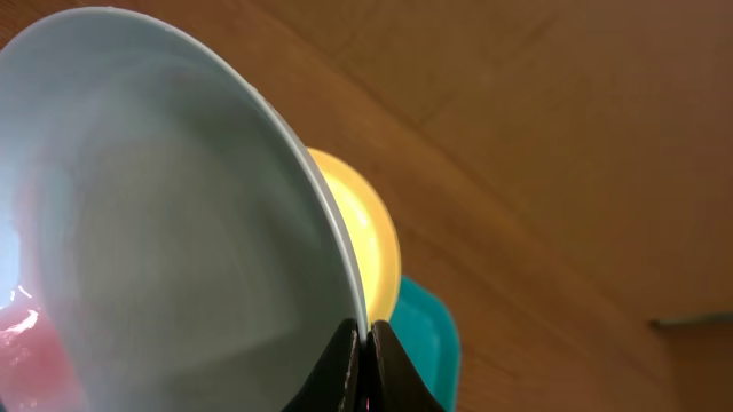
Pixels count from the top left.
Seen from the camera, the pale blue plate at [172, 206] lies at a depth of 12 cm.
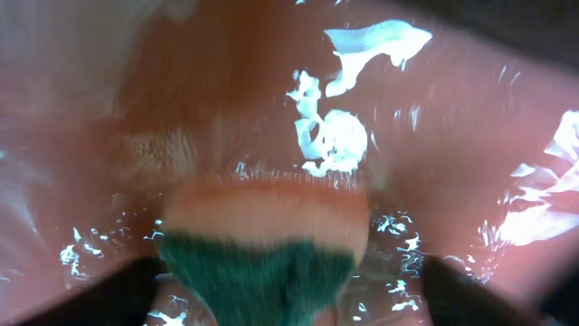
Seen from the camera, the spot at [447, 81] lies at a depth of 7 cm.
